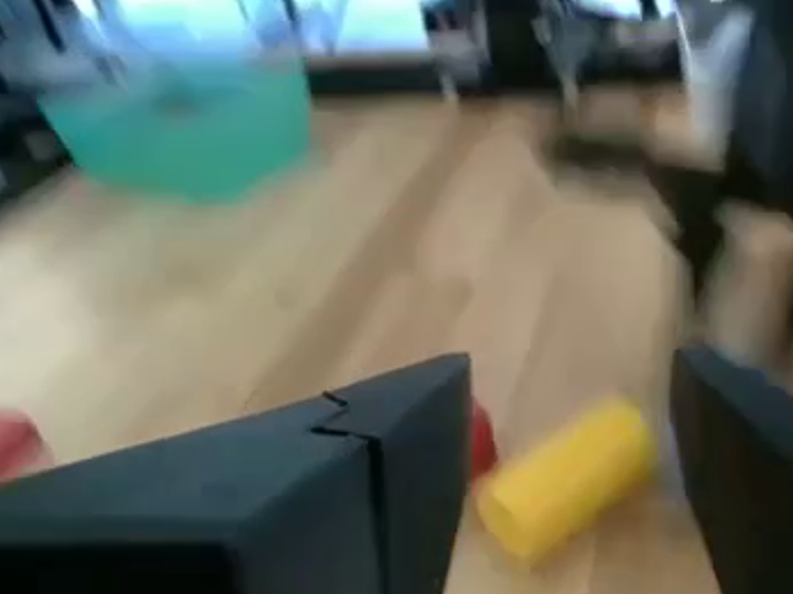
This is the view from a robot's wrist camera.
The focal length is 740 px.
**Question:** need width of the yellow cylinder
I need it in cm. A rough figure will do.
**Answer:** 3 cm

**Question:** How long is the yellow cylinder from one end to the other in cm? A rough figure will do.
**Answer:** 7 cm

